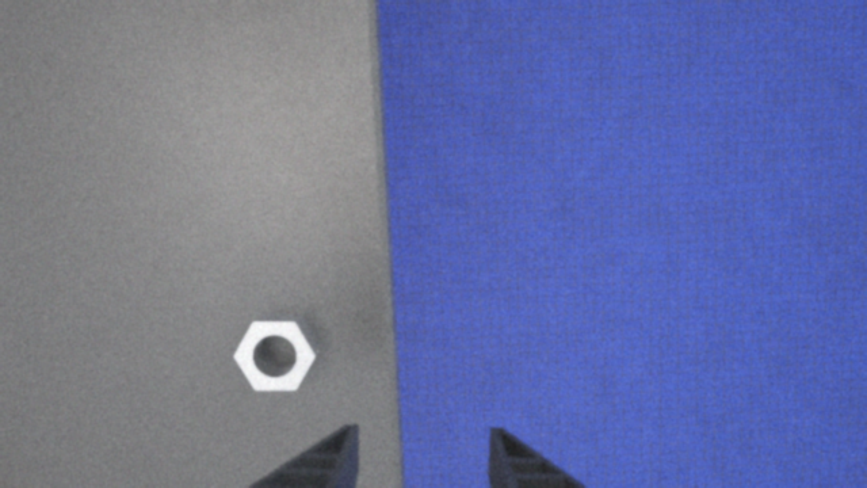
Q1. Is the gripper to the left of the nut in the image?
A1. No.

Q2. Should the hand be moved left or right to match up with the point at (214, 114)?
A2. Left.

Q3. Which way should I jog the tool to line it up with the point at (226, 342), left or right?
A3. Left.

